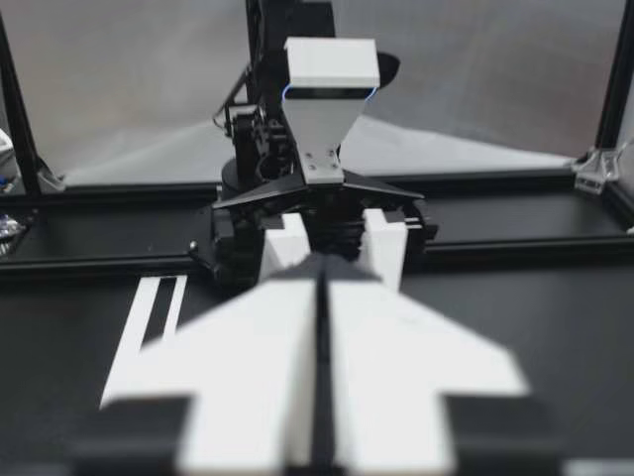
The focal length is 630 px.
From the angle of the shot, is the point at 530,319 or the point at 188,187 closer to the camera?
the point at 530,319

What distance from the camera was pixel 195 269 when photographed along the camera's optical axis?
0.647 metres

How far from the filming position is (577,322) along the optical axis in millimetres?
573

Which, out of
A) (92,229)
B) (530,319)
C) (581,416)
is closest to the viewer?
(581,416)

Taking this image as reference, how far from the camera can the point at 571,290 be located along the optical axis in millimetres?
614

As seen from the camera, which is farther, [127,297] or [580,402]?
[127,297]

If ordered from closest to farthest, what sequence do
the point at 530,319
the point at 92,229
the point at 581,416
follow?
the point at 581,416, the point at 530,319, the point at 92,229

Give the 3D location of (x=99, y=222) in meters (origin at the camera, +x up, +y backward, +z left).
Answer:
(0.029, -0.736, 0.250)

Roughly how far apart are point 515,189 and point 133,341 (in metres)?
0.502

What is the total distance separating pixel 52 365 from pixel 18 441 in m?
0.082

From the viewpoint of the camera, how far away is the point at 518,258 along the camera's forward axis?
658 mm

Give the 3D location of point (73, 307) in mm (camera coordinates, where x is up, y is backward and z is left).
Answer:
(-58, -602, 229)

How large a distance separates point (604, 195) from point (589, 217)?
0.059 m

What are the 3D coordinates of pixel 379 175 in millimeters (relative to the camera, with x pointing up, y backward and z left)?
(96, -836, -87)

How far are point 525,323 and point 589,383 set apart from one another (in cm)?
7.9

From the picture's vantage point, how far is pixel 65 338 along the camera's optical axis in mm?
565

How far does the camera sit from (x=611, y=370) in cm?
52.3

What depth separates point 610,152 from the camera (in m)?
0.815

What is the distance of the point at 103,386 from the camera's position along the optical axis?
0.516 metres

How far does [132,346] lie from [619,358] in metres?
0.420

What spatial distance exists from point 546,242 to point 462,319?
163mm

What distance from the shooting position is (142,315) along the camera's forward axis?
1.932ft
